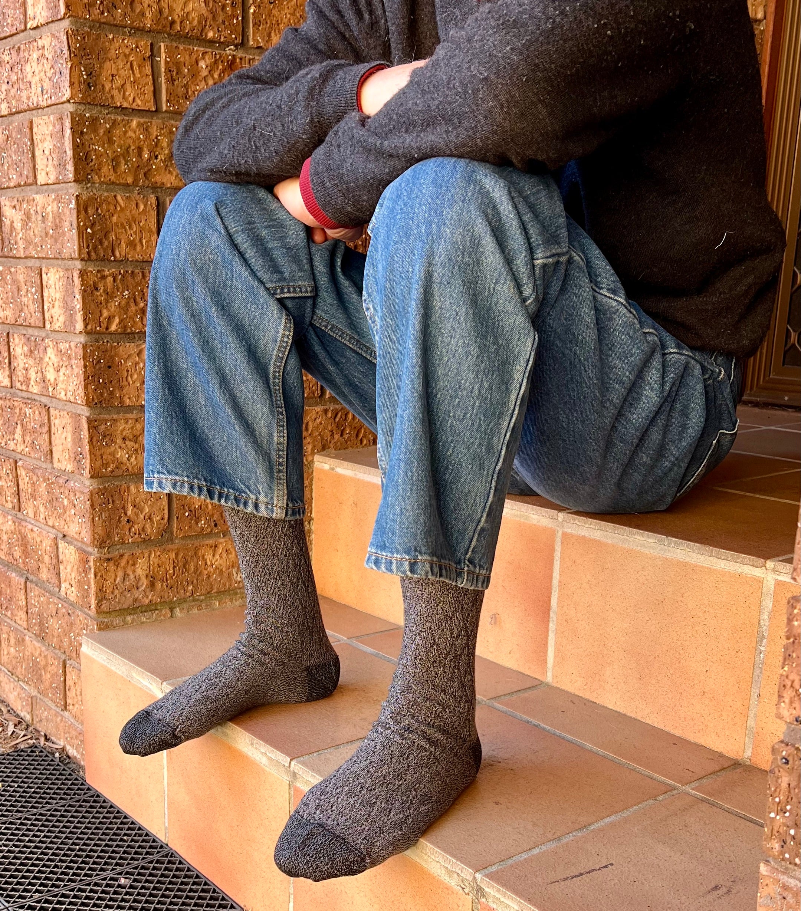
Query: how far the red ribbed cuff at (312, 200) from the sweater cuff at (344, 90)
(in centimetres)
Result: That's roughly 11.3 centimetres.
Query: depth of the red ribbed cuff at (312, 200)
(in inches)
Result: Depth: 57.8 inches.
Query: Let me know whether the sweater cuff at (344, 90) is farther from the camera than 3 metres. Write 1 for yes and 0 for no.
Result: 0
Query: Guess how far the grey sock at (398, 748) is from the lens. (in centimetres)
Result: The camera is 134.5 centimetres from the grey sock at (398, 748).
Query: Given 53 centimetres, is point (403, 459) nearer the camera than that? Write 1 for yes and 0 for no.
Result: 0
